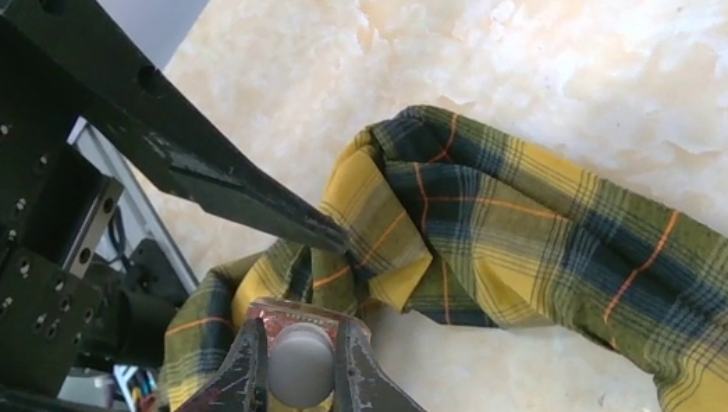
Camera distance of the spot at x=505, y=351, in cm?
I'd estimate 36.0 centimeters.
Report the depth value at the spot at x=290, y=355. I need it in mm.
Estimated at 113 millimeters.
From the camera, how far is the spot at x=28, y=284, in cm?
Roughly 17.2 centimeters from the viewpoint.
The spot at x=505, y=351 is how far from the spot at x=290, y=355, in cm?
Estimated: 27.2 centimeters.
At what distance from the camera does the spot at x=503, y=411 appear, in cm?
About 35.1 centimeters from the camera.
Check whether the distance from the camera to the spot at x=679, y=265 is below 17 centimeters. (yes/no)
no
